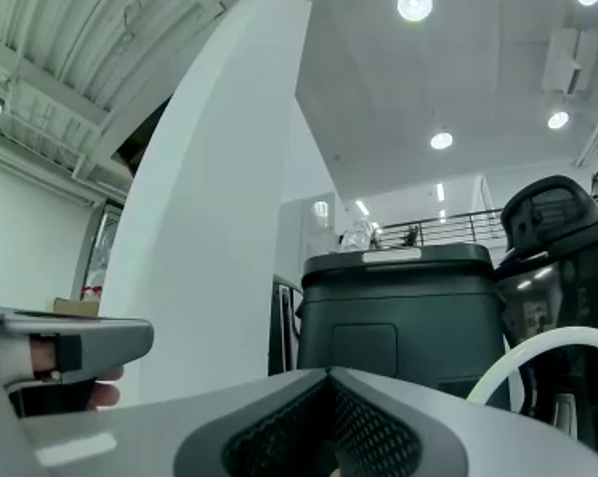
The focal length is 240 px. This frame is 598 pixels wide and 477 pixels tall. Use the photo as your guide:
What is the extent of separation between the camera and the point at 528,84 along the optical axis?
3.004 meters

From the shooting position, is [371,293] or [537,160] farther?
[537,160]

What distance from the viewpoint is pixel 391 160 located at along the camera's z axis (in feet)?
18.510

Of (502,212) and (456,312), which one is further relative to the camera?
(502,212)

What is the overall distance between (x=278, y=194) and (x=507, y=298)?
679mm

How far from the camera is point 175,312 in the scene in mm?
301

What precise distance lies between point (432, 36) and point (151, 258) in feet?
16.532

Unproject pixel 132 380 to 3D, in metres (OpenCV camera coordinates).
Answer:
(-0.208, 0.167, 0.242)

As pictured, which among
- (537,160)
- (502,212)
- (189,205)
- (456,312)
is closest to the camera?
(189,205)

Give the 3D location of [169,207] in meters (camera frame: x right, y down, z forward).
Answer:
(-0.178, -0.044, 0.319)

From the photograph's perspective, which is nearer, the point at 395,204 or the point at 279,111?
the point at 279,111

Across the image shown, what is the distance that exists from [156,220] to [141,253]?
5.0 centimetres

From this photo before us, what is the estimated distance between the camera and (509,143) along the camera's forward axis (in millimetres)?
4200

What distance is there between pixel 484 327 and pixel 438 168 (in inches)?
244.41

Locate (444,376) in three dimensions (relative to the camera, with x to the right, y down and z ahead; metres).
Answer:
(0.307, 0.298, 0.414)

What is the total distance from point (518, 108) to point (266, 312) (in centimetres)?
611.7

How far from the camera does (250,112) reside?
498 mm

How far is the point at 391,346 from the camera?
0.484 m

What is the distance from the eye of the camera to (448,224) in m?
4.871

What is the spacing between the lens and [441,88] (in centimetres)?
381.5

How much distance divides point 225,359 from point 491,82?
5.720m

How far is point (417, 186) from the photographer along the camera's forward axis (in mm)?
5880

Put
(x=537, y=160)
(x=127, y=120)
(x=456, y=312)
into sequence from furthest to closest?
(x=537, y=160) > (x=127, y=120) > (x=456, y=312)
